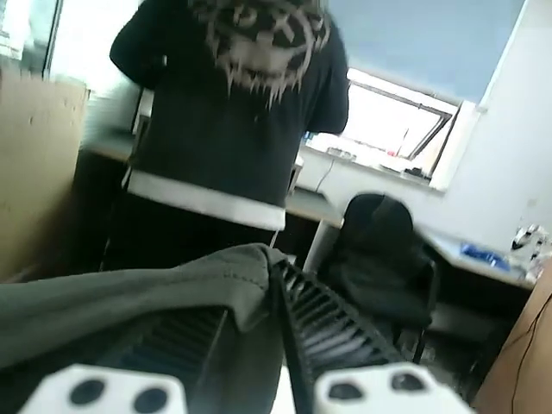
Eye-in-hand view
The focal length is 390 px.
1. How far does the black office chair @ [379, 250] sit from the spot at [142, 253]?
1.34 m.
2. depth from camera for the spot at [511, 119]
2.05 m.
3. Please report the distance between the lens and the black office chair @ [379, 250].
1.96 m.
4. Is the distance from the camera to the spot at [142, 253] greater than the distance to the spot at [535, 137]? Return a boolean.
False
5. So how far away from us is the spot at [409, 187] in this picture?
2.15 m.
